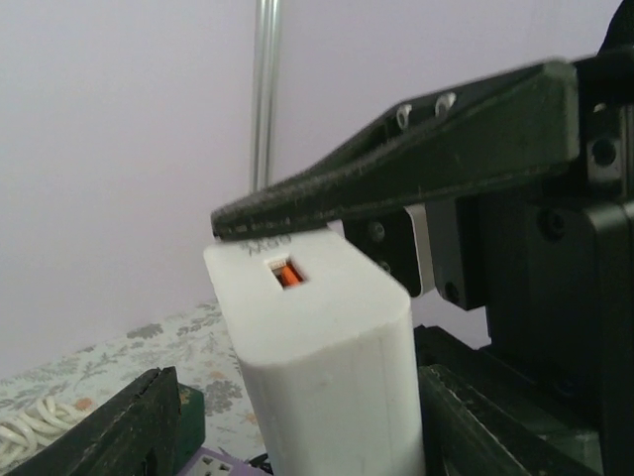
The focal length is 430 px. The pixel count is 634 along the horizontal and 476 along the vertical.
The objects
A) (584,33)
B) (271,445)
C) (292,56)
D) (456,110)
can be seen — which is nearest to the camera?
(271,445)

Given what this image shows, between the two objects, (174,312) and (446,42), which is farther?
(174,312)

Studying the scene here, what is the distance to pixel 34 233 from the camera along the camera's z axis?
500 mm

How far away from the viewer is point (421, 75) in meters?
0.599

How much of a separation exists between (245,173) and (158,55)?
0.253m

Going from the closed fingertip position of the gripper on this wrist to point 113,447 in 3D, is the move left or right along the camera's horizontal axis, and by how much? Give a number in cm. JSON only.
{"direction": "left", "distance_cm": 2.6}

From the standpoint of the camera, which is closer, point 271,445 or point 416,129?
point 271,445

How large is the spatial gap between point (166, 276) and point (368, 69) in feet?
1.470

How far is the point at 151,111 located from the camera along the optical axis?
0.587 metres

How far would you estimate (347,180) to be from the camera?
93 millimetres

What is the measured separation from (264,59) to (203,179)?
0.757 ft

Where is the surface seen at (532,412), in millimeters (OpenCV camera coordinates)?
(54, 43, 111)

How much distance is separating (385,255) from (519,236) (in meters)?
0.051

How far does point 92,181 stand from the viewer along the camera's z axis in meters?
0.544

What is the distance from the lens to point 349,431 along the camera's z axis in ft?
0.220

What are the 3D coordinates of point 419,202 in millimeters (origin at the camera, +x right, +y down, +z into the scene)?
(22, -7, 93)

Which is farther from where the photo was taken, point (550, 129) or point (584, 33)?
point (584, 33)

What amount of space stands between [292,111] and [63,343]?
50.4 cm

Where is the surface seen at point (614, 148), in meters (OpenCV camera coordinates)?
(0.065, -0.020, 0.098)

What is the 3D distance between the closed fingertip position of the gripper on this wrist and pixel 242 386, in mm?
495

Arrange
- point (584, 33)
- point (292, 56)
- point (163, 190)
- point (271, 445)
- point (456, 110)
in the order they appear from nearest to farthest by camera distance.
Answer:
point (271, 445)
point (456, 110)
point (584, 33)
point (163, 190)
point (292, 56)

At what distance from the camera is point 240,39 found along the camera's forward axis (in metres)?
0.683

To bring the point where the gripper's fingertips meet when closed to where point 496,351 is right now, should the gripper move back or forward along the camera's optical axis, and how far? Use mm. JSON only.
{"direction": "forward", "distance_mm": 46}

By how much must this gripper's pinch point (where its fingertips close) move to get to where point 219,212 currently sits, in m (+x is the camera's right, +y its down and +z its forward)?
(-0.019, -0.040, 0.008)

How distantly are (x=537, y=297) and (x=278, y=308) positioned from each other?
76 mm

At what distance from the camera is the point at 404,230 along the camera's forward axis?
16.1cm

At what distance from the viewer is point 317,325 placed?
66mm
